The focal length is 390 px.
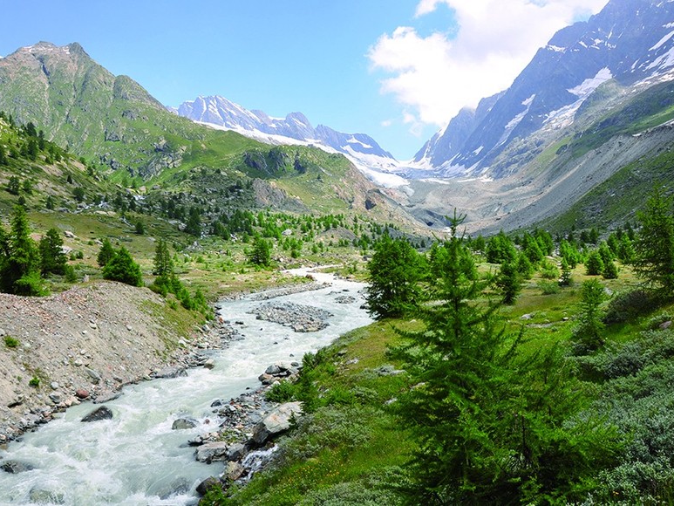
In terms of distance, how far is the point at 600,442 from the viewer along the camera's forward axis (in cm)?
853

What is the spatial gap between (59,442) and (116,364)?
1186 centimetres

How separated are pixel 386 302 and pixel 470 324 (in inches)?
1599

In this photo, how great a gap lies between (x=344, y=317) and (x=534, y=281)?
37.5 m

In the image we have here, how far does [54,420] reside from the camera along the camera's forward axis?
88.5 ft

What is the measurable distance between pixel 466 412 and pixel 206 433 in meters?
22.1

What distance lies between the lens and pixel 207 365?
39.4 m

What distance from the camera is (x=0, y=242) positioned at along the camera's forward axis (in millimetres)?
42660

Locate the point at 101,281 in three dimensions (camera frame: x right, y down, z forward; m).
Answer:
(-26.95, 3.30, 46.17)

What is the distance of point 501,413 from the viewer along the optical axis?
935 cm

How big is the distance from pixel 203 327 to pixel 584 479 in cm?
4997

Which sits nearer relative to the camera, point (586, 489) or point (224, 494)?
point (586, 489)

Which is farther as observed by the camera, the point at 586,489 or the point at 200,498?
the point at 200,498

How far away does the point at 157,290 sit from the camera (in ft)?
168

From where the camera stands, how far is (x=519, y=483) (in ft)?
27.8

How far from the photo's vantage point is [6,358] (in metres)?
28.6

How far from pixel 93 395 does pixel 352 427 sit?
22.7m

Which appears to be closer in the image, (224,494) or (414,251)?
(224,494)

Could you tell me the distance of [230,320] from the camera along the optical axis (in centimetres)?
6208

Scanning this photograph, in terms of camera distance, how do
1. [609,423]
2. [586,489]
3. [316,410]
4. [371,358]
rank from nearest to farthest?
[586,489]
[609,423]
[316,410]
[371,358]

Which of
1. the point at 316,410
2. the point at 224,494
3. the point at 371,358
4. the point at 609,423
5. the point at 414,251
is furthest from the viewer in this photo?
the point at 414,251

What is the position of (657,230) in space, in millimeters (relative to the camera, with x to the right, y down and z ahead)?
(20441, -1391, 24466)

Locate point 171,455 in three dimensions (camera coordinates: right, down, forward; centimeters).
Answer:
(-956, 1177, 2317)
